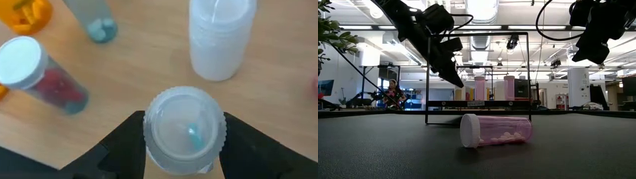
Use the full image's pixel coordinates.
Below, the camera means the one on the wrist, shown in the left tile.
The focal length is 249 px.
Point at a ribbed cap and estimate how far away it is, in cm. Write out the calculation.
Position in the image: (151, 133)
Edge pixels: (185, 86), (185, 174)
Size in pixels = 174 - 86 = 88 px
Real size ~ 3.2 cm
Distance = focal length * real size / size in pixels = 249 * 3.2 / 88 = 9.1 cm
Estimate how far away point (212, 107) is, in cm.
9.2
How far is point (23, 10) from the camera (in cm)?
18.7
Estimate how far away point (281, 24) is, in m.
0.177
